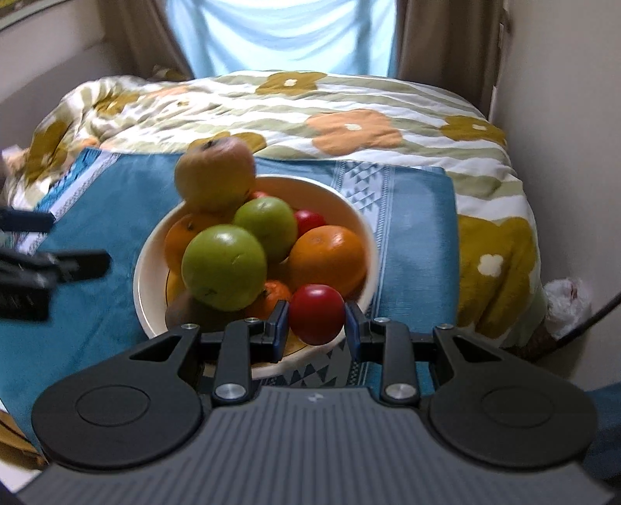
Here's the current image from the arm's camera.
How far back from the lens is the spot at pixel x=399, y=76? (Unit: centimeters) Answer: 123.6 centimeters.
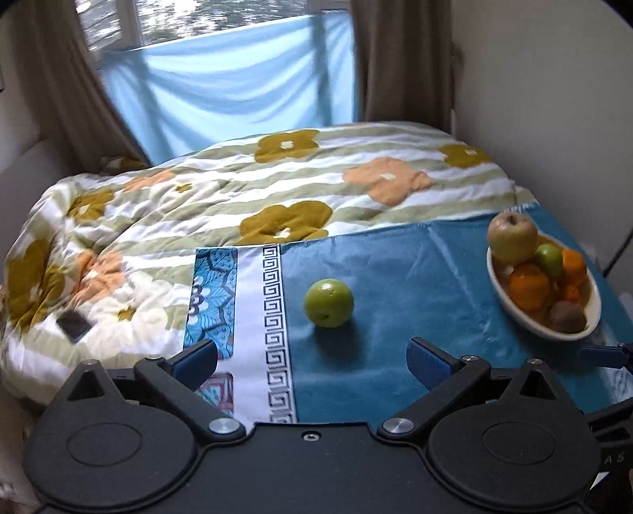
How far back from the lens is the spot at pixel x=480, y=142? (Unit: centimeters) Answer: 118.4 centimeters.
